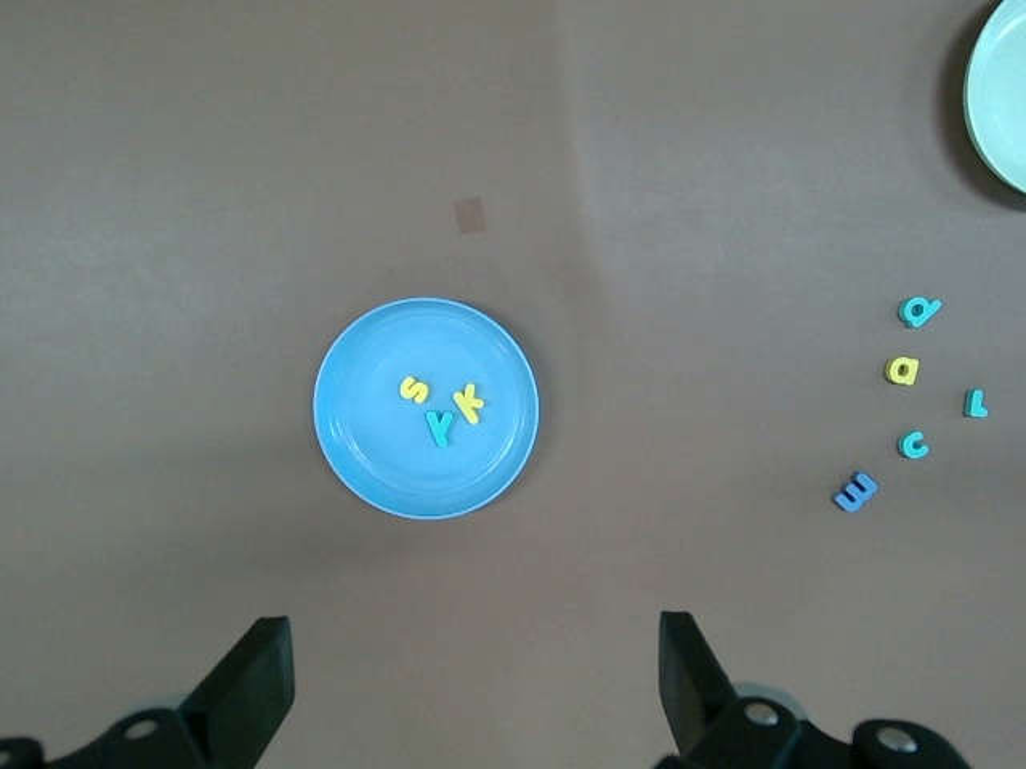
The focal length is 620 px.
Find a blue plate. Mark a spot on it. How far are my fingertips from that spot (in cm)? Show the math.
Where the fingertips would meet: at (479, 626), depth ≈ 16.4 cm
Blue plate: at (401, 444), depth ≈ 56.7 cm
Ahead = object depth - fingertip depth = 56.7 - 16.4 = 40.3 cm
Right of the fingertips ≈ -9.6 cm
Down from the fingertips ≈ -1.4 cm
Straight-line distance = sqrt(ahead^2 + right^2 + down^2) = sqrt(40.3^2 + (-9.6)^2 + (-1.4)^2) = 41.5 cm
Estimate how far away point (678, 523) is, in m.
0.587
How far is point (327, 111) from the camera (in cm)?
53.6
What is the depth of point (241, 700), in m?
0.123
